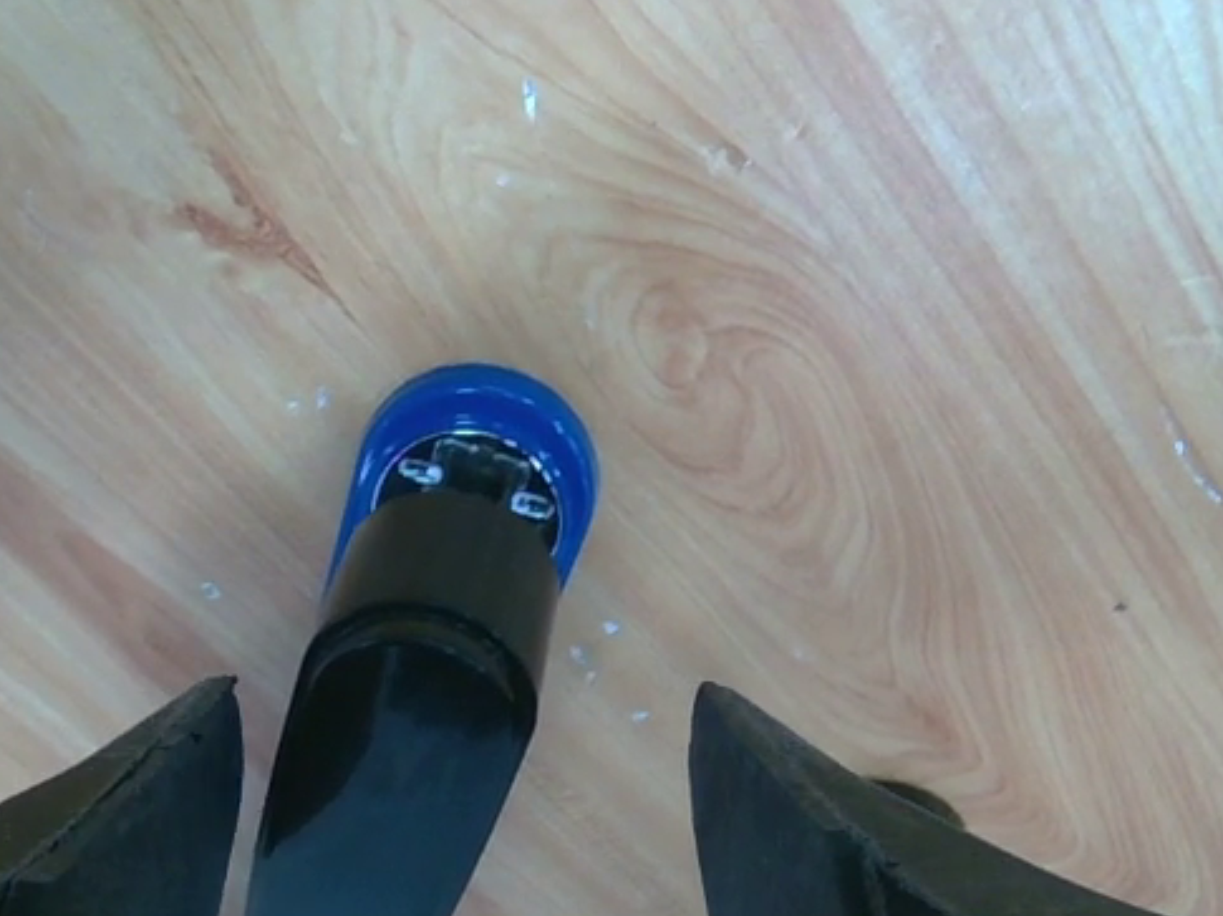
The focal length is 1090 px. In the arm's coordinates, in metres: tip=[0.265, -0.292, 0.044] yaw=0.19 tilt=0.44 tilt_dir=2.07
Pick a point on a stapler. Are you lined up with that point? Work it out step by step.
Stapler: at (417, 697)
Going straight down, the gripper lands at: (465, 708)
Gap right in the picture ≈ -0.002 m
Gap up in the picture ≈ 0.019 m
Picture right, in the arm's axes = (cos(yaw), sin(yaw)) = (cos(0.19), sin(0.19)) = (0.982, 0.189)
Picture up, in the arm's axes = (-sin(yaw), cos(yaw)) = (-0.189, 0.982)
Move = gap right × picture right + gap up × picture up = -0.002 × (0.982, 0.189) + 0.019 × (-0.189, 0.982) = (-0.006, 0.018) m
Goal = tip + move = (0.265, -0.292) + (-0.006, 0.018) = (0.259, -0.274) m
Length of the move = √((-0.006)² + 0.018²) = 0.019 m
Lined up (within 0.02 m)? 0.019 < 0.02, so yes
